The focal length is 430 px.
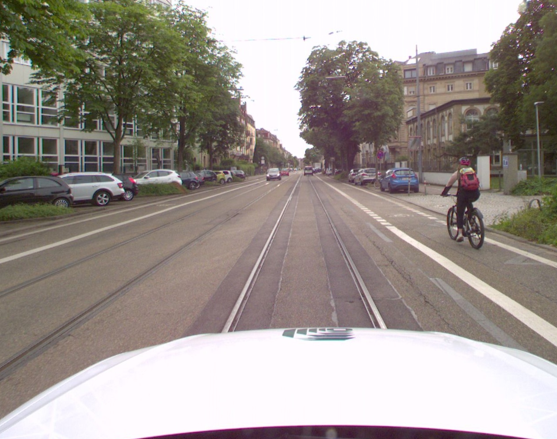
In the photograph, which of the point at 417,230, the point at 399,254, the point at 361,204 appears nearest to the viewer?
the point at 399,254

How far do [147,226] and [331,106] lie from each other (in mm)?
38728

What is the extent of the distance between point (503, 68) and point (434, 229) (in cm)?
2821

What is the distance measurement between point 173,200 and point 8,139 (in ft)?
59.6

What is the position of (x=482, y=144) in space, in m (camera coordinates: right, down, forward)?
(17.20, -6.13, 34.18)

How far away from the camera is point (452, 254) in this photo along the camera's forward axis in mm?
7415

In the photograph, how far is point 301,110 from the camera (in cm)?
5217

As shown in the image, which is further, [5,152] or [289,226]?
[5,152]

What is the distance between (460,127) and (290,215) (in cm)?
3447

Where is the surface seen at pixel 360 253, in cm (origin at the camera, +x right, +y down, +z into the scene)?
(145, 56, 753)

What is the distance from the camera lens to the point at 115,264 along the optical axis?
7.30 m

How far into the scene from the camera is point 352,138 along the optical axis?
44.9 metres

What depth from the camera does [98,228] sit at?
39.7ft

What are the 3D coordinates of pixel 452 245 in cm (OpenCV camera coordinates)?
(337, 50, 813)

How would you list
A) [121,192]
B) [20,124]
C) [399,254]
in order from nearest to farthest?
[399,254] → [121,192] → [20,124]

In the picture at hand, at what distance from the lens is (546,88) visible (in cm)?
2585

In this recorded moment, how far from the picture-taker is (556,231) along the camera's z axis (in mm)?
8451

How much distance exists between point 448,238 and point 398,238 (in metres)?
1.10

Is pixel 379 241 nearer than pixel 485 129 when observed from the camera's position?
Yes

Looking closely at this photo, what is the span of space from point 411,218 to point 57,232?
9830mm

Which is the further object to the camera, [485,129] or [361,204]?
[485,129]

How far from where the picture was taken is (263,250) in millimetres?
8100

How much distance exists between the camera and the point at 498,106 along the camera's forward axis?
39466mm
